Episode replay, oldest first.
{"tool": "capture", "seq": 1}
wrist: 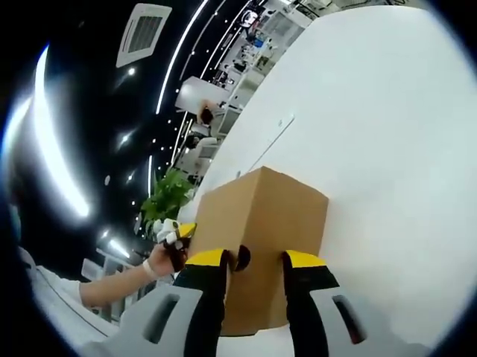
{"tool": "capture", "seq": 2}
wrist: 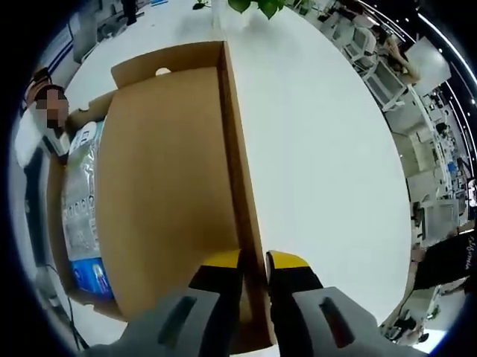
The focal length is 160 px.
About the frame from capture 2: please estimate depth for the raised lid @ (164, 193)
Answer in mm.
About 142 millimetres.
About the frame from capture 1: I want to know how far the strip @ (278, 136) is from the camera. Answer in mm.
About 343 millimetres.
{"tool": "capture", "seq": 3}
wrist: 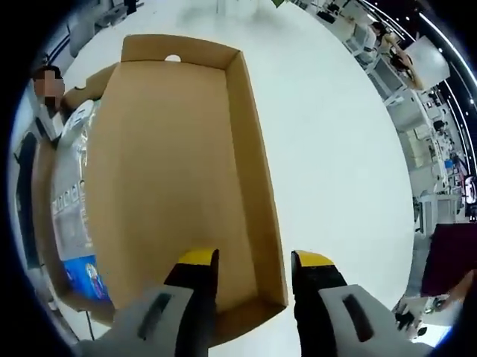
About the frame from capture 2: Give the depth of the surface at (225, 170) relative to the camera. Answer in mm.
About 152 millimetres.
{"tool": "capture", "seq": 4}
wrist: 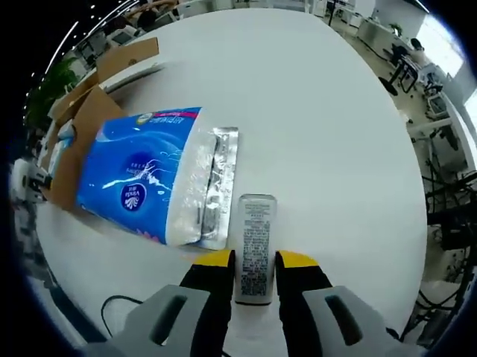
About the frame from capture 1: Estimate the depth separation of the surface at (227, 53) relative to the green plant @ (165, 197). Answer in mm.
About 3457 millimetres.
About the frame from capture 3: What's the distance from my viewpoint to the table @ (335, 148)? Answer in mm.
About 238 millimetres.
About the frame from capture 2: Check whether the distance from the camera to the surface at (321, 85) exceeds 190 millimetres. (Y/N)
Y.
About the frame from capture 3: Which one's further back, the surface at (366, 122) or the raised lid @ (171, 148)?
The surface at (366, 122).
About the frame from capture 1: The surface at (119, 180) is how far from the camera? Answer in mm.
About 3243 millimetres.
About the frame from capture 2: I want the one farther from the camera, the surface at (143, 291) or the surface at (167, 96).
The surface at (167, 96).
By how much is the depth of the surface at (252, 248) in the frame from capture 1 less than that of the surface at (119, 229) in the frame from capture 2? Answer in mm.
24 millimetres.
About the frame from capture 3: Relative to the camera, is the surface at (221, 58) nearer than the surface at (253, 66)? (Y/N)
Y.
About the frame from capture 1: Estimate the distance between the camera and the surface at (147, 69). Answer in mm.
About 2349 millimetres.
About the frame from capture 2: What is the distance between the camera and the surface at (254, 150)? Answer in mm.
About 234 millimetres.
